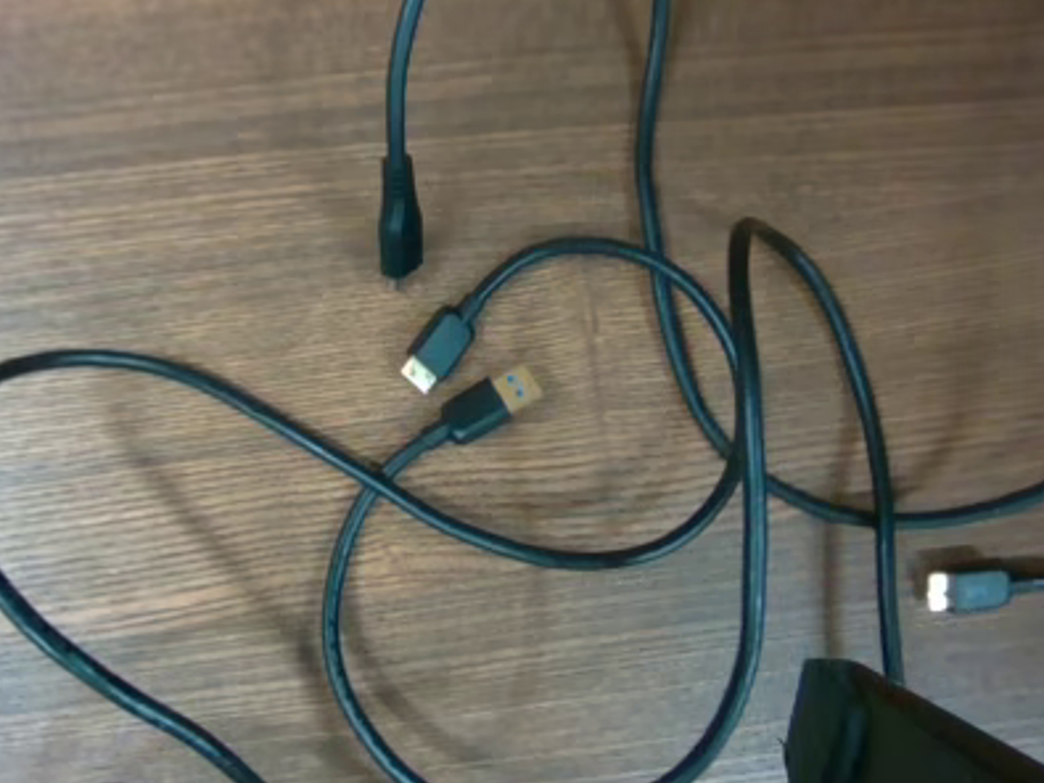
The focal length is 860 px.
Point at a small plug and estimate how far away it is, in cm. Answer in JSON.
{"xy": [963, 593], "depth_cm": 27.8}
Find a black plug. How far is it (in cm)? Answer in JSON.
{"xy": [397, 218], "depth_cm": 26.3}
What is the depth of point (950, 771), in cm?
7.2
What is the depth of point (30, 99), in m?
0.29
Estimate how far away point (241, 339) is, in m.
0.28
